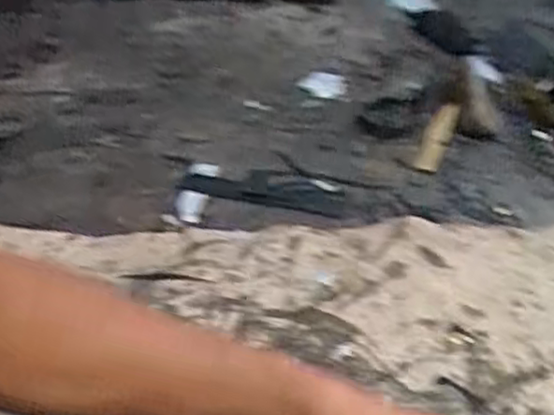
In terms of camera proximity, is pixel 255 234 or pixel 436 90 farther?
pixel 436 90

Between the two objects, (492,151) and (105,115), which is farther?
(105,115)

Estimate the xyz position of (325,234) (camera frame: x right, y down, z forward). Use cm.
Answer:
(7.5, 4.1, 106.0)

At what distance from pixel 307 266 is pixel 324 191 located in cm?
21.6

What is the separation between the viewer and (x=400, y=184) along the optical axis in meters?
1.196

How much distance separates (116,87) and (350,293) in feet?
2.764

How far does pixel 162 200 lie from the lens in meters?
1.225

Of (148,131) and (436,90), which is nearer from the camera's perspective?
(148,131)

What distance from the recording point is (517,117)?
130.4 cm

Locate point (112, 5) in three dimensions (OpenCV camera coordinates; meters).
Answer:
(-0.432, -0.540, 1.997)

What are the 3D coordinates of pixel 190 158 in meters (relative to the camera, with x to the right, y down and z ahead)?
(-0.151, -0.086, 1.299)

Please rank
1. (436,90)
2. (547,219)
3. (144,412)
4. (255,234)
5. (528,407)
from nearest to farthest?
(144,412) < (528,407) < (255,234) < (547,219) < (436,90)

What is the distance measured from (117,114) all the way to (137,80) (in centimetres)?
19.9

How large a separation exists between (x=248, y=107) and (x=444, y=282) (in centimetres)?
69.2

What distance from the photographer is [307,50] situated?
73.45 inches

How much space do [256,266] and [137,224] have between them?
0.237 m

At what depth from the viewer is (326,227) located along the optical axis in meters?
1.099

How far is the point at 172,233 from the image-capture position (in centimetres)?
106.4

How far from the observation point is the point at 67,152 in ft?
4.087

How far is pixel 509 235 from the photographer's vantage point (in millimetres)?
1065

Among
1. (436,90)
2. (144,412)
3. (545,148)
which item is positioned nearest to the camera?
(144,412)

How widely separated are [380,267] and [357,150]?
0.364 metres

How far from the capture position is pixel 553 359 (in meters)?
0.850
